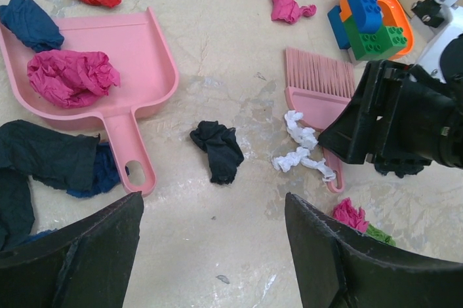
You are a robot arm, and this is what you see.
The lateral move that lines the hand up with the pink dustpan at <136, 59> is 8.8 centimeters to the left.
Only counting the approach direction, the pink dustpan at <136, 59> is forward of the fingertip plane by 19.0 centimeters.
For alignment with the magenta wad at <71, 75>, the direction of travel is left.
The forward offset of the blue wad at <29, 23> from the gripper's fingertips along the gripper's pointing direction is 16.1 centimeters.
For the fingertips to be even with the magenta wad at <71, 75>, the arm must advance 12.6 centimeters.
